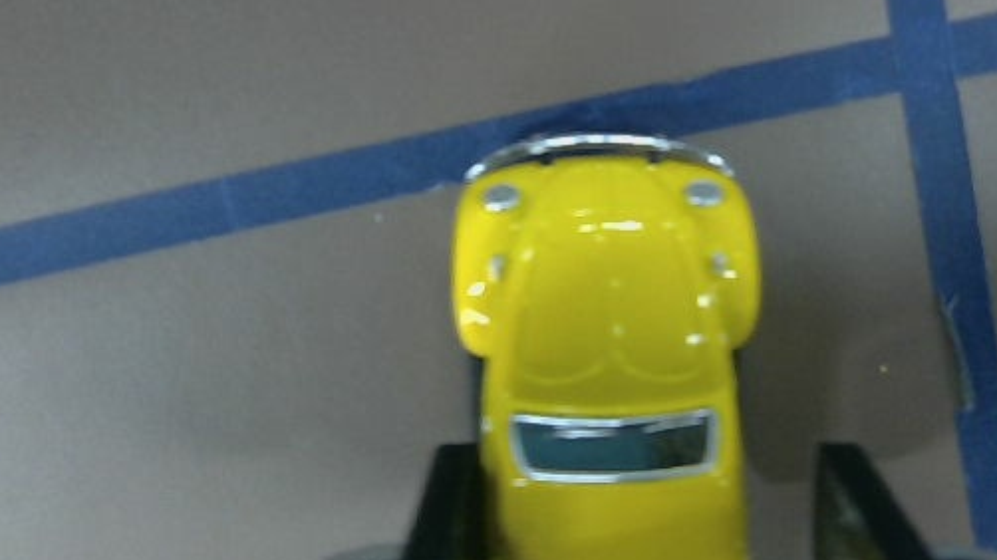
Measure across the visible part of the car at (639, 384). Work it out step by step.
Actual span ~ 3.9 cm
Edges: (481, 384), (735, 384)
Apparent span = 735 - 481 = 254 px
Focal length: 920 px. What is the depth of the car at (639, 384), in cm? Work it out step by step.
Distance from the camera = focal length * actual span / apparent span = 920 * 3.9 / 254 = 14.1 cm
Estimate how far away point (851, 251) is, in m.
0.171
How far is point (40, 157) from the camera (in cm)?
16.4
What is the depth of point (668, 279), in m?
0.136
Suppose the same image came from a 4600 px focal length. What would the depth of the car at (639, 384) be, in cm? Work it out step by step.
Distance from the camera = focal length * actual span / apparent span = 4600 * 3.9 / 254 = 70.6 cm
